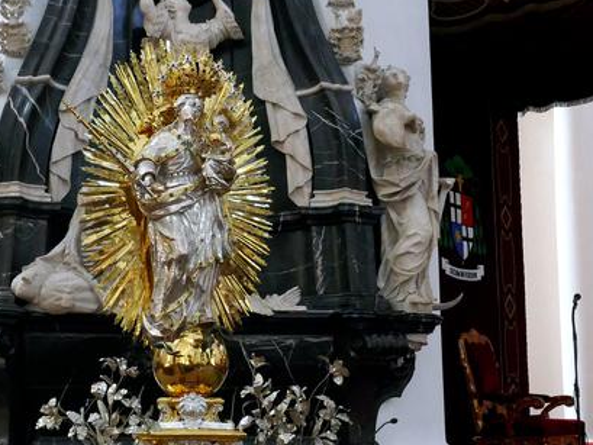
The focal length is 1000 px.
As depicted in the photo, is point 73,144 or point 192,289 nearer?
point 192,289

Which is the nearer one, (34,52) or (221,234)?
(221,234)

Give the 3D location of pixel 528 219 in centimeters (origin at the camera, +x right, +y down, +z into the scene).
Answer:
(212, -3, 948)

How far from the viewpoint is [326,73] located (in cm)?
481

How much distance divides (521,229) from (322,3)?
11.7ft

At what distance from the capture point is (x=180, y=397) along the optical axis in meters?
3.51

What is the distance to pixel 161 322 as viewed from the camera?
3.77 metres

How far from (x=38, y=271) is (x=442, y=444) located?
226 cm

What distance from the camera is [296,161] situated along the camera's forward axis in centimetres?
473

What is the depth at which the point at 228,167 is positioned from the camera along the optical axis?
3.88 metres

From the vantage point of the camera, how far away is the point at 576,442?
22.6 ft

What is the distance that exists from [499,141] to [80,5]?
404 centimetres

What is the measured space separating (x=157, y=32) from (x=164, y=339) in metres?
1.77

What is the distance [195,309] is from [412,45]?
2.24m

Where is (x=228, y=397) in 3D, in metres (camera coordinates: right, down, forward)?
(-0.31, 0.80, 4.52)

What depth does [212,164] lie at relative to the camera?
383 cm

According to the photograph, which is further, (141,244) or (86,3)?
(86,3)

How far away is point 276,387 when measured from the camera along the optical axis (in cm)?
457

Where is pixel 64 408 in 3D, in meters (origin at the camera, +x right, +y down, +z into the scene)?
(-1.05, 0.85, 4.45)

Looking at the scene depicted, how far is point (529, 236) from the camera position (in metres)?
9.49

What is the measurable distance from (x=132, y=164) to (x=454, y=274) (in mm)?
3813
